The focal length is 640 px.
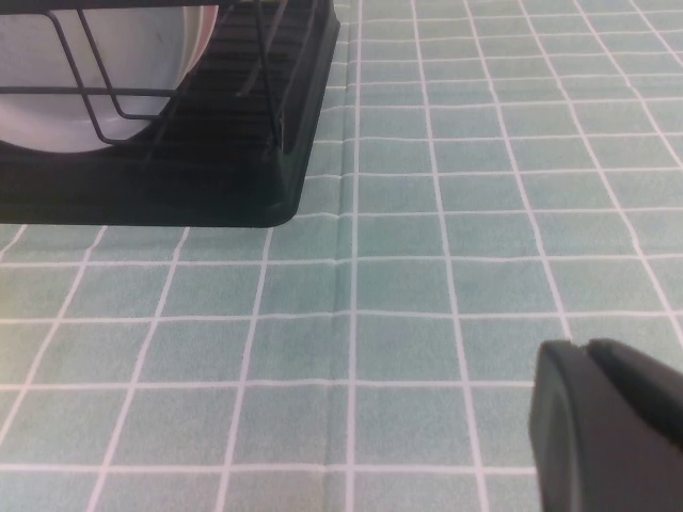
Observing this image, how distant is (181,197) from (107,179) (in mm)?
43

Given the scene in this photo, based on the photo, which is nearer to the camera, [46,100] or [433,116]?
[46,100]

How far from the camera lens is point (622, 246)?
33.1cm

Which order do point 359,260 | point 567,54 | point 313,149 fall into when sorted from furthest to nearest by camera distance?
point 567,54
point 313,149
point 359,260

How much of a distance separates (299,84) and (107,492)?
0.268m

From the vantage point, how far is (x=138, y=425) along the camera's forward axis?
0.264 metres

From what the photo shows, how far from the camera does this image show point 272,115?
33.8cm

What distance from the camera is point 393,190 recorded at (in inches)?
14.94

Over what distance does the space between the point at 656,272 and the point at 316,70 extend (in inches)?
10.37

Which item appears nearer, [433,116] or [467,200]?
[467,200]

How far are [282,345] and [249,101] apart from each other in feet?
0.602

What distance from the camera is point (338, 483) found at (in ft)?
0.782

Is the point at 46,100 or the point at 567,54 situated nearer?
the point at 46,100

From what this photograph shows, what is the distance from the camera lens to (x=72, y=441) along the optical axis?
26.0 centimetres

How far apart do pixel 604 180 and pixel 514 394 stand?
171 millimetres

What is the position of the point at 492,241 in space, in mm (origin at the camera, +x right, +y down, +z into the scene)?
(84, -11, 340)

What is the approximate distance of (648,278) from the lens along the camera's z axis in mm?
312

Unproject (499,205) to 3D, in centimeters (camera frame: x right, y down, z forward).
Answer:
(9.4, -3.3, 36.2)

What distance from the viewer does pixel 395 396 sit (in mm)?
267

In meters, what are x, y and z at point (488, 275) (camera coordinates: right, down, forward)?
(0.077, 0.006, 0.319)

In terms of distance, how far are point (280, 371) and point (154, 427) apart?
5.6 centimetres

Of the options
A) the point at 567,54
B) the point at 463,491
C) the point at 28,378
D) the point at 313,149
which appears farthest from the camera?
the point at 567,54

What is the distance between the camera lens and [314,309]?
30.9cm
